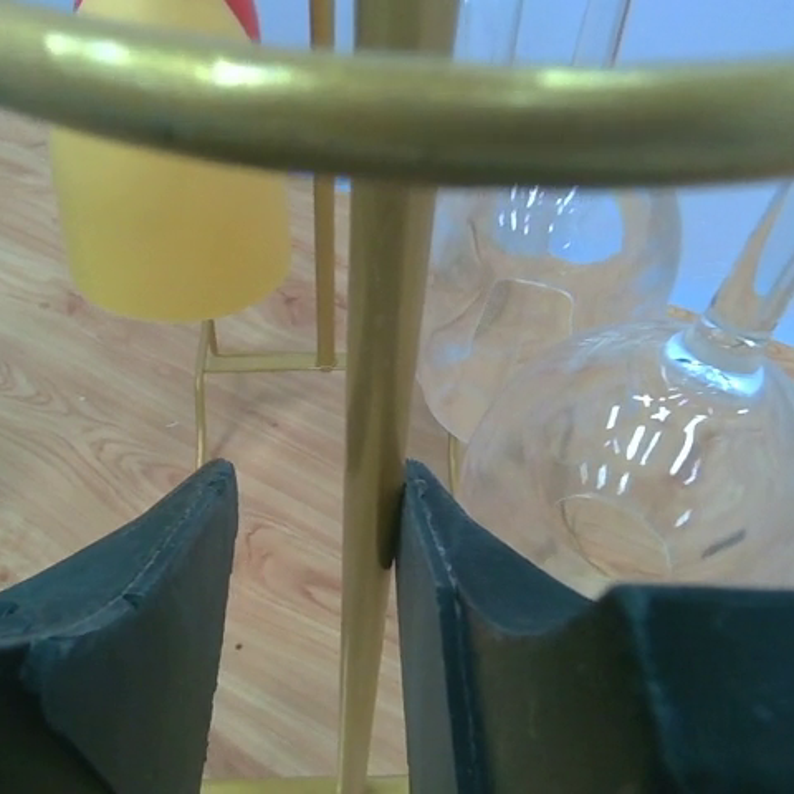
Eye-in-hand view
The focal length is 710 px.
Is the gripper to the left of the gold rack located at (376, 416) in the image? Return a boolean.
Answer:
True
